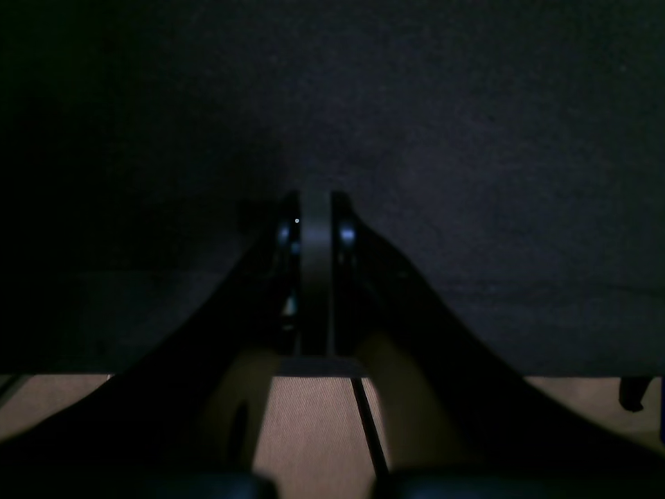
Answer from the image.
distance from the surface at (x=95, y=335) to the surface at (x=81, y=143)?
Measured in 3D, the distance from the surface at (x=95, y=335) to the surface at (x=81, y=143) is 83 mm.
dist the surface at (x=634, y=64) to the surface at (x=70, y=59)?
The segment joining the surface at (x=634, y=64) and the surface at (x=70, y=59) has a length of 221 mm.
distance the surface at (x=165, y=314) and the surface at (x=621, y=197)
The 3D distance between the surface at (x=165, y=314) and the surface at (x=621, y=197) comes to 216 mm.
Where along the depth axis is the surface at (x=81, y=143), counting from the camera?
The estimated depth of the surface at (x=81, y=143) from the camera is 141 mm.
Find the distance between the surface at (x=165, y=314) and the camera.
From the viewpoint of this photo, the surface at (x=165, y=314) is 168 mm away.
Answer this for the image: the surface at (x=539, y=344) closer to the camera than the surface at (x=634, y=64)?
no
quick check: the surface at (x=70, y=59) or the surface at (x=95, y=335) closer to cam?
Looking at the surface at (x=70, y=59) and the surface at (x=95, y=335), what sits nearer the lens is the surface at (x=70, y=59).
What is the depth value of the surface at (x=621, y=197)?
The surface at (x=621, y=197) appears at a camera distance of 179 mm.
